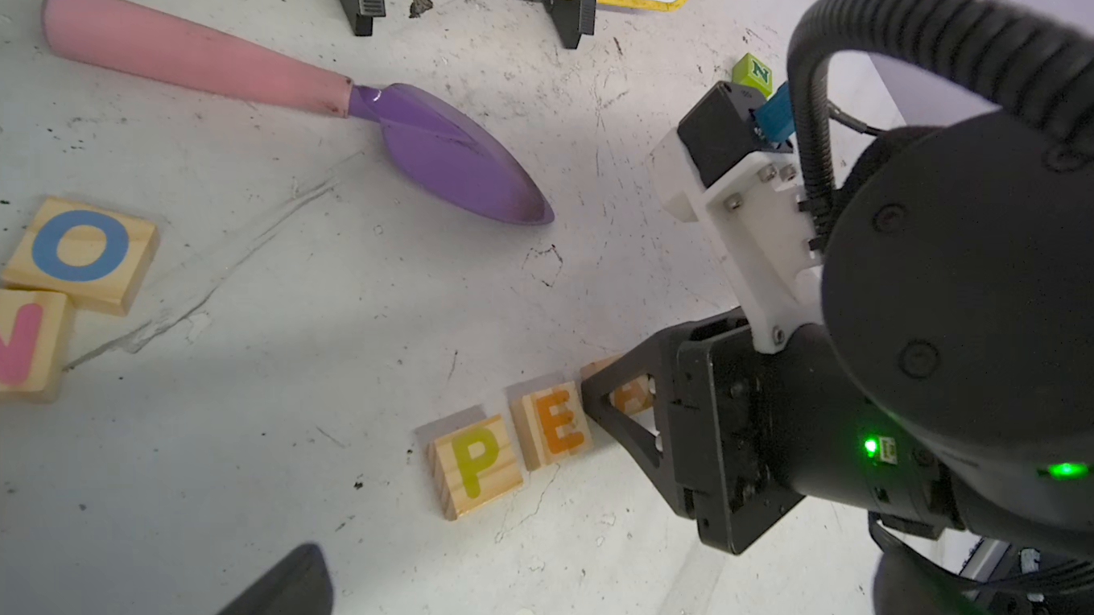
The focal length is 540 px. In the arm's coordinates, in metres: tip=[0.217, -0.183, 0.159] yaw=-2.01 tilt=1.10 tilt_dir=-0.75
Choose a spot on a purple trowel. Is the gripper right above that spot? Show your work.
Purple trowel: at (99, 29)
Going straight down, the gripper lands at: (406, 601)
Gap right in the image: about -0.149 m
Gap up in the image: about 0.170 m
Image right, in the arm's axes = (cos(yaw), sin(yaw)) = (cos(-2.01), sin(-2.01)) = (-0.425, -0.905)
Image up, in the arm's axes = (-sin(yaw), cos(yaw)) = (0.905, -0.425)
Move = gap right * image right + gap up * image up = -0.149 * (-0.425, -0.905) + 0.170 * (0.905, -0.425) = (0.217, 0.063) m
New position = tip + move = (0.217, -0.183) + (0.217, 0.063) = (0.434, -0.120) m
Length of the move = sqrt(0.217^2 + 0.063^2) = 0.226 m
Lined up (within 0.02 m)? 0.226 >= 0.02, so no
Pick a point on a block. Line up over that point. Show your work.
Block: at (83, 253)
Going straight down, the gripper lands at: (406, 601)
Gap right in the image: about -0.126 m
Gap up in the image: about 0.091 m
Image right, in the arm's axes = (cos(yaw), sin(yaw)) = (cos(-2.01), sin(-2.01)) = (-0.425, -0.905)
Image up, in the arm's axes = (-sin(yaw), cos(yaw)) = (0.905, -0.425)
Move = gap right * image right + gap up * image up = -0.126 * (-0.425, -0.905) + 0.091 * (0.905, -0.425) = (0.136, 0.075) m
New position = tip + move = (0.217, -0.183) + (0.136, 0.075) = (0.353, -0.108) m
Length of the move = sqrt(0.136^2 + 0.075^2) = 0.155 m
Lined up to begin with (within 0.02 m)? 0.155 >= 0.02, so no
